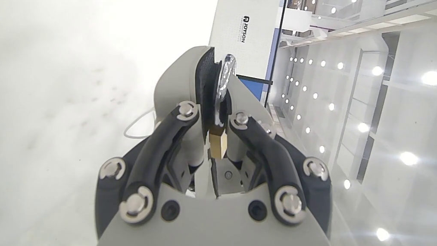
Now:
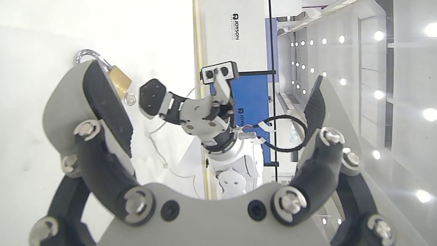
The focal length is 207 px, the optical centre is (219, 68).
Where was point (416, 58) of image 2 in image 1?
[408, 100]
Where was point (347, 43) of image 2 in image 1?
[344, 70]
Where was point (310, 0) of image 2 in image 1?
[319, 21]
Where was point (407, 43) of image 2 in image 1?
[402, 84]
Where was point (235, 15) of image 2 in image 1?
[246, 17]
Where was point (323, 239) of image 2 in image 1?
on the gripper
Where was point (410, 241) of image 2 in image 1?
out of view
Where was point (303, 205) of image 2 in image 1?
on the gripper
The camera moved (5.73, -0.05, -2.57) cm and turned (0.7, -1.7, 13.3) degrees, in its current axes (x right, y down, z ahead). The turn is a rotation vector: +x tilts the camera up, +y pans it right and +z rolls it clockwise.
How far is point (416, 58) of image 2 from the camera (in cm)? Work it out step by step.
Match in image 1: (408, 100)
Lens distortion: too large to triangulate
Depth ≈ 361.2 cm
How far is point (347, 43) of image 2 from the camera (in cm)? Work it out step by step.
Match in image 1: (344, 70)
Lens distortion: small
With the camera's turn undone = (344, 70) rotated by (-0.7, 1.7, -13.3) degrees = (350, 43)
Disparity in x = 350 - 347 = 3 px, too small to triangulate
Depth ≈ 517.3 cm
